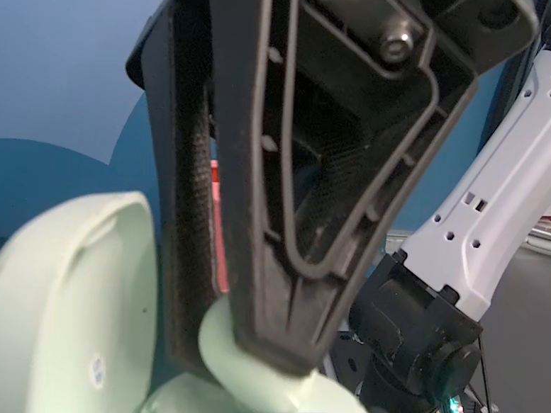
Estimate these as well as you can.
depth separation the mint earbud at 254,387 to the point at 447,20 (centimeters): 3
the point at 368,189 observed depth (centimeters): 10
depth to the point at 286,346 (centimeters): 7
